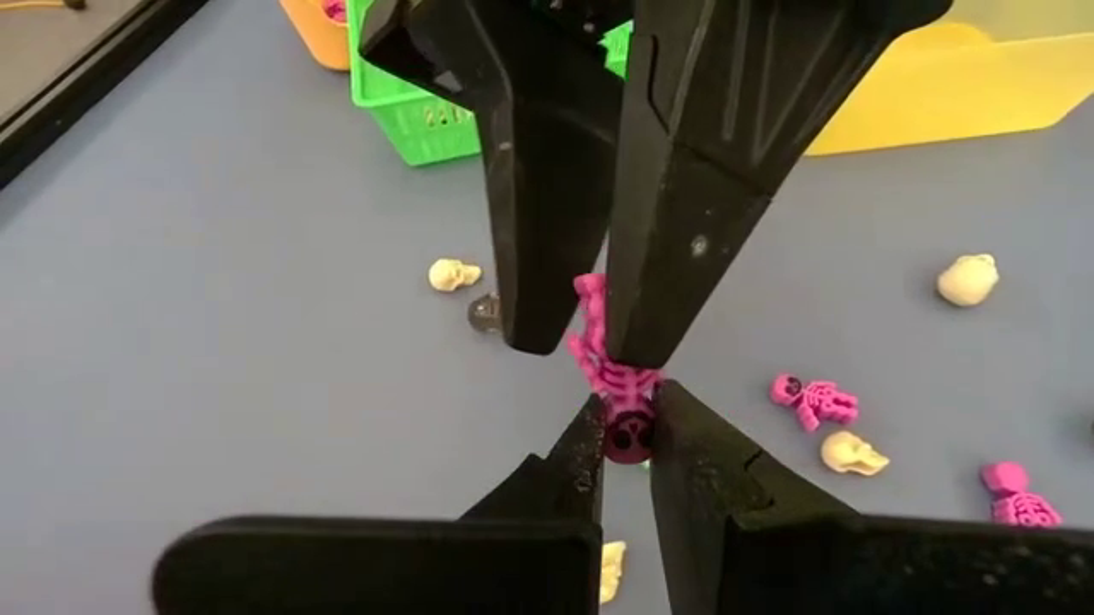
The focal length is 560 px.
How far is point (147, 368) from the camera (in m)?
0.26
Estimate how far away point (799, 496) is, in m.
0.06
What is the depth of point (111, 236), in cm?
30.6
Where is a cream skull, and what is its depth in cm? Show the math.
Location: (848, 455)
Edge pixels: (826, 438), (874, 474)
Apparent size = √((874 - 826)² + (474 - 438)²) = 60 px
True size ≈ 2.2 cm
Depth = focal length · true size / apparent size = 560 · 2.2 / 60 = 20.5 cm
